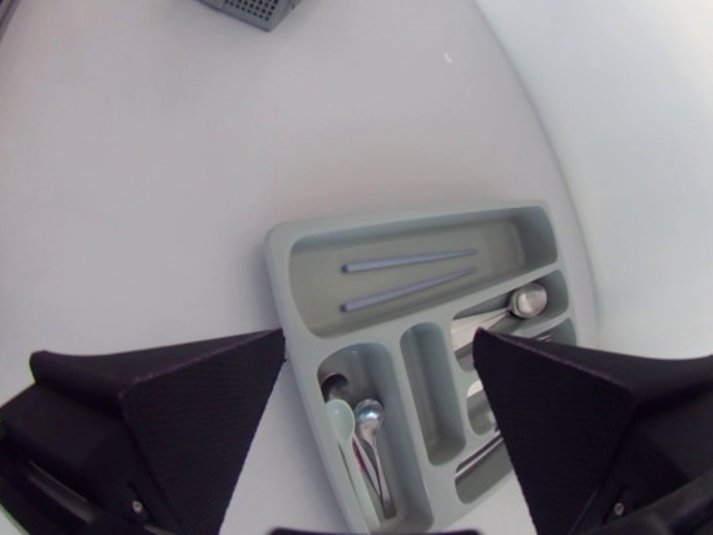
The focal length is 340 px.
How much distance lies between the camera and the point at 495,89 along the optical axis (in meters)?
0.508

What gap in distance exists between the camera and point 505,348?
0.249 ft

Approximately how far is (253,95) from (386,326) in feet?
0.742

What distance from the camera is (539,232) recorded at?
0.390m

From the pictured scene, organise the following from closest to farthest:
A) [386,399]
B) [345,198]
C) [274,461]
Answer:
[274,461], [386,399], [345,198]

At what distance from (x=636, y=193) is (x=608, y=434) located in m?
0.678

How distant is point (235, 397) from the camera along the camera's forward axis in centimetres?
7.7

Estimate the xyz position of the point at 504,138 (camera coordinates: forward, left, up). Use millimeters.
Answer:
(475, -234, 205)

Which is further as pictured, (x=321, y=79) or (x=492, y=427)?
(x=321, y=79)

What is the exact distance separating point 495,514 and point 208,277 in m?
0.418

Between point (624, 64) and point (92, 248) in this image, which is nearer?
point (92, 248)

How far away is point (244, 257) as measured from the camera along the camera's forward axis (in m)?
0.237

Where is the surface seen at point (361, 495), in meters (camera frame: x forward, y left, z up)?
(0.227, 0.000, -0.184)

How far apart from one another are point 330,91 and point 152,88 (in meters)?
0.177

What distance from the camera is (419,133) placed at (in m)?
0.366

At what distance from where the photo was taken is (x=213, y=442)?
6.7 centimetres

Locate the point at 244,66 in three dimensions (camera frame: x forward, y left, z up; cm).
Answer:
(26.3, 10.9, 18.5)

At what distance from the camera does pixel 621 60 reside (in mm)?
406

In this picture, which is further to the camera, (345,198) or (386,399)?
(345,198)

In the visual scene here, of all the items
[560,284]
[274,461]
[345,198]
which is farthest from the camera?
[560,284]

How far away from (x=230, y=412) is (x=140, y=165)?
0.213m

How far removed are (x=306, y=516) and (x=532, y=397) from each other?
239 millimetres

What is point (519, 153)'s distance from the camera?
493 millimetres
